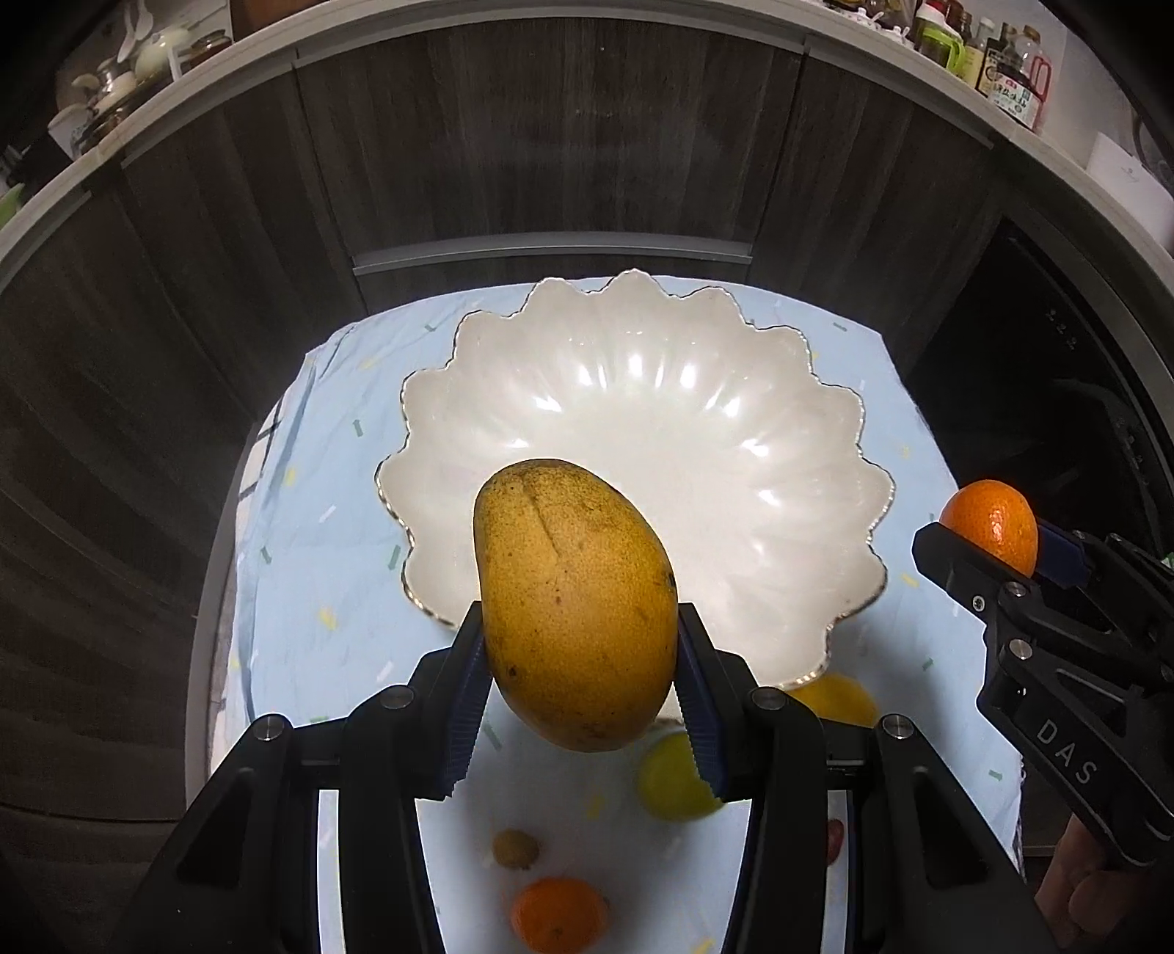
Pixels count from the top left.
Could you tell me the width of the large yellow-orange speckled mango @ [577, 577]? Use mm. 45mm
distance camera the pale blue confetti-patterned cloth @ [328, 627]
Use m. 0.233m
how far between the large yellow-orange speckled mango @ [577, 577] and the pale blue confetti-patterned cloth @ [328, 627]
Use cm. 21.3cm
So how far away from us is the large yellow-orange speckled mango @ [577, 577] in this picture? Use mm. 95mm
